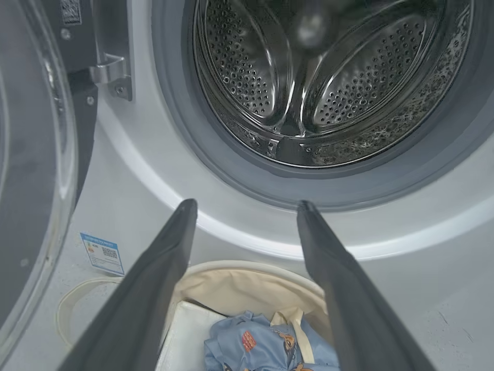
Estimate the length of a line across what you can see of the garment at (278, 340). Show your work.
Physical size ~ 15.9 cm
Opposite edges: (205, 340), (325, 340)
Size in the image = 325 - 205 = 120 px
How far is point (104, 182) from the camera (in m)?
0.338
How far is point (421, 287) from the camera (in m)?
0.378
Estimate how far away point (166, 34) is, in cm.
22.3
